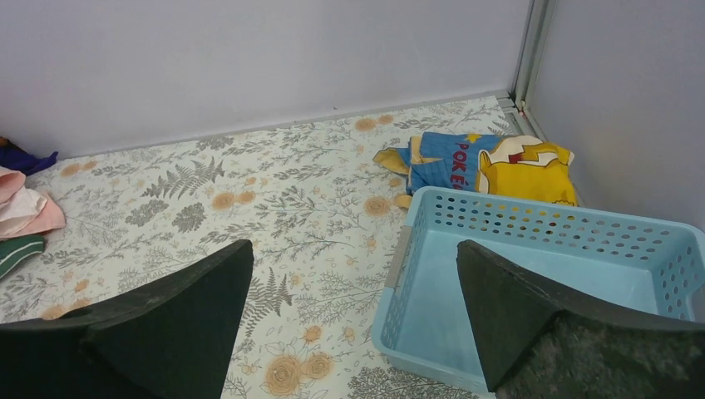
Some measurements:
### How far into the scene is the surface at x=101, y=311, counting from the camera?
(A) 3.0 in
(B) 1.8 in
A

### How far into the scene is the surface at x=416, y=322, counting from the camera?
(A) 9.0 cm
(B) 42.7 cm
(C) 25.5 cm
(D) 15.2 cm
B

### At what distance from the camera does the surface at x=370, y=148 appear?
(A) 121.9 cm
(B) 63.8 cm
B

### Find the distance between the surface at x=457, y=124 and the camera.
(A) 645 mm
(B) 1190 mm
A

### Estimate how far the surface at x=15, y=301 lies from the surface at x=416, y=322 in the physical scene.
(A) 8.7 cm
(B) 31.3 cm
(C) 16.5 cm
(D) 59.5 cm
D

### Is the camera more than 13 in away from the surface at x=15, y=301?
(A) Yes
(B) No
A

